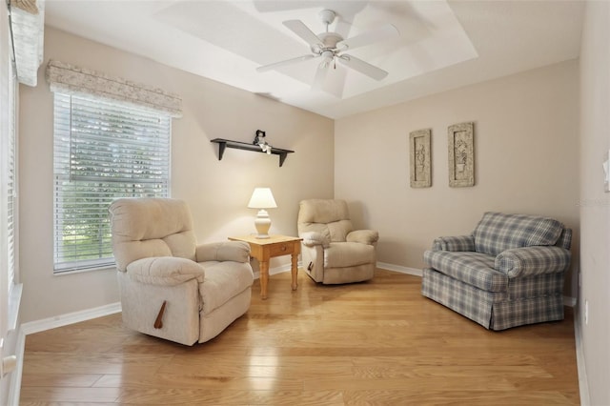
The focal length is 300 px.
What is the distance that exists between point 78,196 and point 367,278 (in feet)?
9.97

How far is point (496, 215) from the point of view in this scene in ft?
10.4

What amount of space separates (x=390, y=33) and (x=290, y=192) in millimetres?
2592

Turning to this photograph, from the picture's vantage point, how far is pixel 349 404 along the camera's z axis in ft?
5.06

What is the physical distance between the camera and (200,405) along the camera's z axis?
1533 mm

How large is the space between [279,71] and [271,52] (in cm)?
35

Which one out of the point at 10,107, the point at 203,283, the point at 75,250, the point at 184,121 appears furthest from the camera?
the point at 184,121

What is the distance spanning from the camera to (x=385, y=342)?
2.18 metres

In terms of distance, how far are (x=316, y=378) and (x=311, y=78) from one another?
2983 millimetres

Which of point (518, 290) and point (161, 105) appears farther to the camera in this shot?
point (161, 105)

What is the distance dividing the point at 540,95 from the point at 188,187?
376cm

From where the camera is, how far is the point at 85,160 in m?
2.58

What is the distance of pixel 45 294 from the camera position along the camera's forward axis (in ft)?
7.78

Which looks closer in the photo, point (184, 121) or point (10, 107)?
point (10, 107)

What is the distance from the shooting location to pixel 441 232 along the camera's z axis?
3820 millimetres

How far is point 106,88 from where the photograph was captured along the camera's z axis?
2604 millimetres

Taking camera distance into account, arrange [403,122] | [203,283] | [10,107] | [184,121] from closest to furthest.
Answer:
[10,107] < [203,283] < [184,121] < [403,122]

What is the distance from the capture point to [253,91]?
148 inches

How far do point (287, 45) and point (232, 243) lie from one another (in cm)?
188

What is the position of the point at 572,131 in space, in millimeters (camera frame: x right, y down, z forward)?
(2565, -681, 2918)

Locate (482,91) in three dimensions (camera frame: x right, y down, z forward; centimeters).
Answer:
(203, -128, 347)

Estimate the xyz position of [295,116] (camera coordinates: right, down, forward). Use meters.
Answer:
(-0.13, -1.24, 4.38)

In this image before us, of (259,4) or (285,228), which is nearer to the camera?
(259,4)
